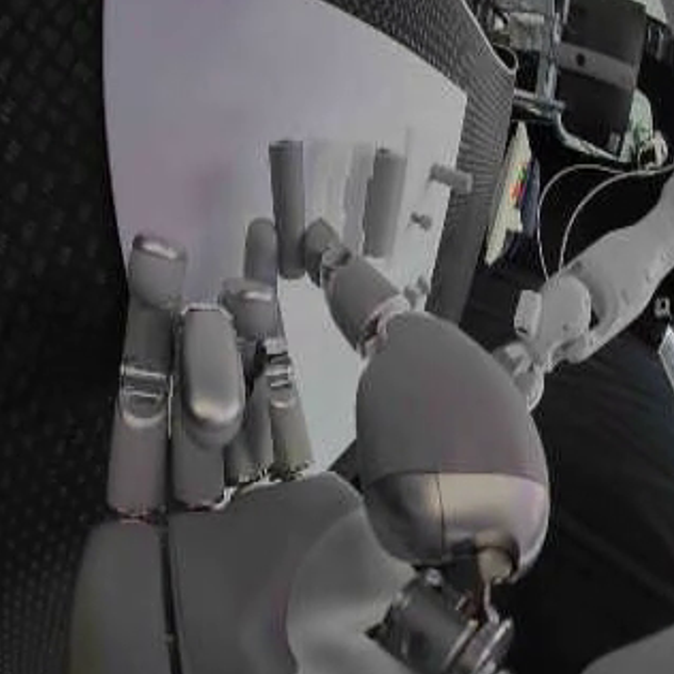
What depth would a depth sensor at the camera report for the board @ <218, 79>?
Answer: 9.5 cm
Is the point at <540, 308> nearer to the point the photo was taken from than the point at <60, 295>?
Answer: no
Which object, the point at <412, 39> or the point at <525, 169>, has more distance to the camera?
Answer: the point at <525, 169>
What distance is the point at <101, 314> from the camera at?
Answer: 9.7 cm
The point at <370, 244> is it farther from camera than the point at <254, 201>?
Answer: yes
How far from the point at <370, 244> is the board @ <218, 79>?
Answer: 12.9 cm
